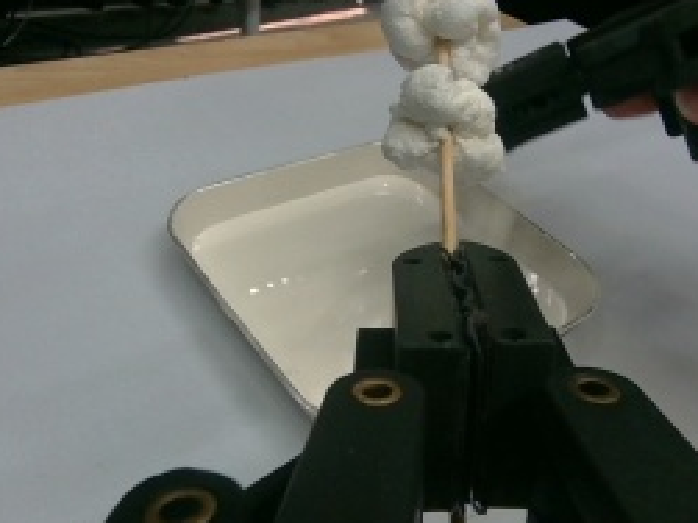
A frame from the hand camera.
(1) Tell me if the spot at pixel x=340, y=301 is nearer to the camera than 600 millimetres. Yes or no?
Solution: yes
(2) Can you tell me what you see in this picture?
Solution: A black gripper holds a wooden stick with lumpy white pieces on it above a shallow off-white tray on a pale tabletop, with another black device behind.
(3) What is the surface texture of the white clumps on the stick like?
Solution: Lumpy and bumpy
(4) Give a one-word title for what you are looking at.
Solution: Skewer
